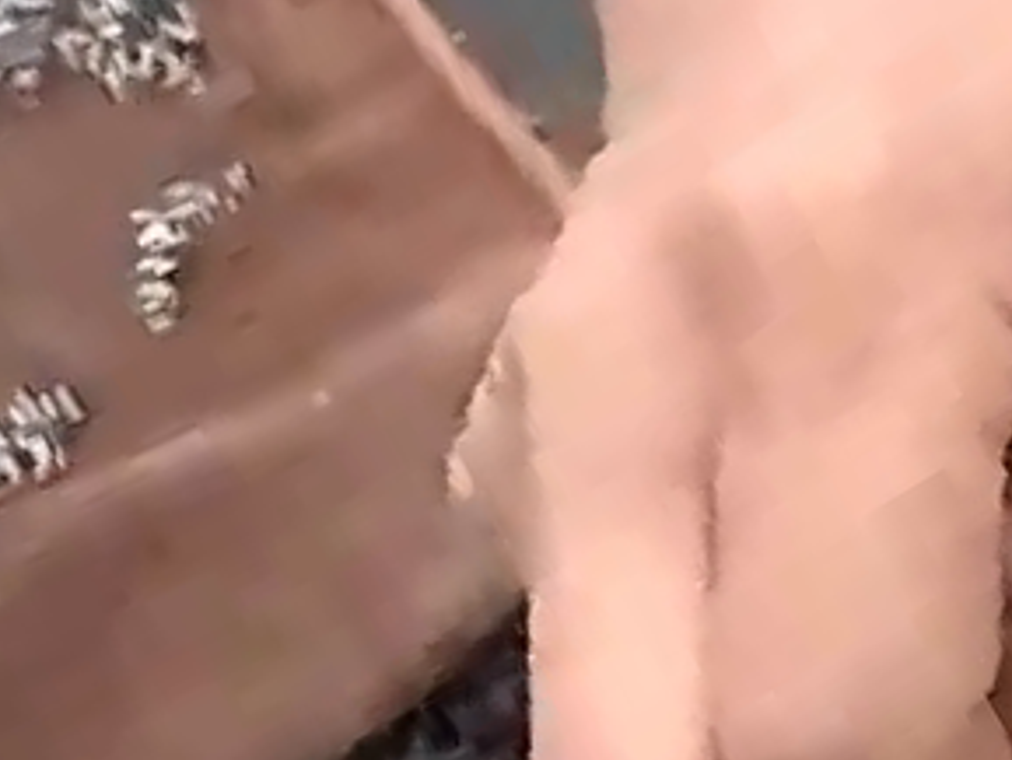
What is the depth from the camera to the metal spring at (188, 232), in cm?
30.5
